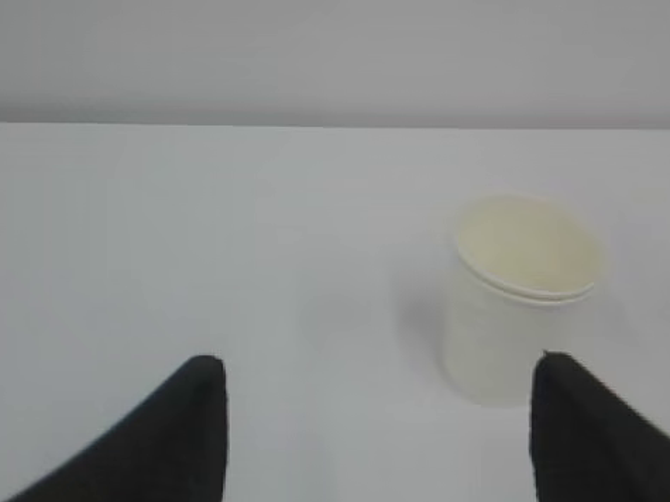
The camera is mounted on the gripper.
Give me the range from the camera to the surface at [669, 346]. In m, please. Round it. 0.36 m
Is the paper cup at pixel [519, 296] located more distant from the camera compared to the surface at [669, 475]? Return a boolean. true
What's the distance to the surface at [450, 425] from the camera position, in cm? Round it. 32 cm
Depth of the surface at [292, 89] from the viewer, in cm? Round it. 54 cm
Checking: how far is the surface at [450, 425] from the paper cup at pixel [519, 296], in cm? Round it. 8 cm
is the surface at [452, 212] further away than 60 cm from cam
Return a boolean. false
